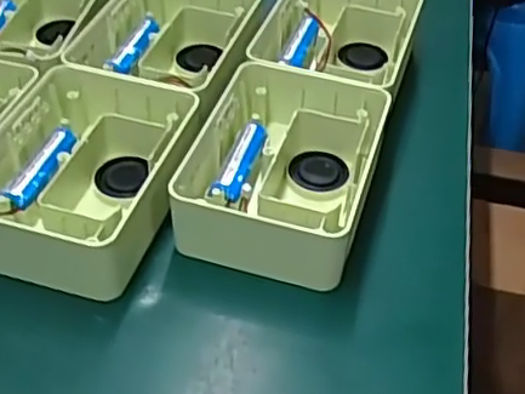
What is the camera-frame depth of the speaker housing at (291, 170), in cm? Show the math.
Edge pixels: (307, 70), (252, 274)
Physical span across the view ~ 13.2 cm
Apparent span = sqrt((307 - 252)**2 + (274 - 70)**2) = 211 px
Focal length ~ 760 px
Depth = focal length * physical span / apparent span = 760 * 13.2 / 211 = 47.5 cm
